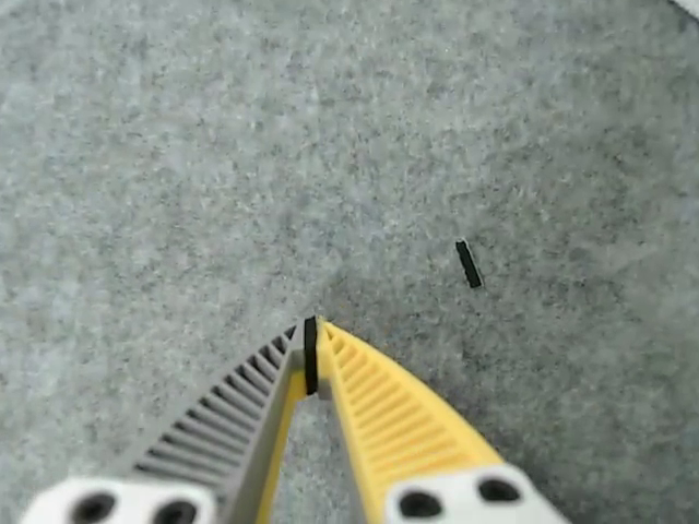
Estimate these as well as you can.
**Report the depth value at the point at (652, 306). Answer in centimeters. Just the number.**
13.0

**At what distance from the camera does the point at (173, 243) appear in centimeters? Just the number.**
13.9

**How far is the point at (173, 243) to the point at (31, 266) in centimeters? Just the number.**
4.2

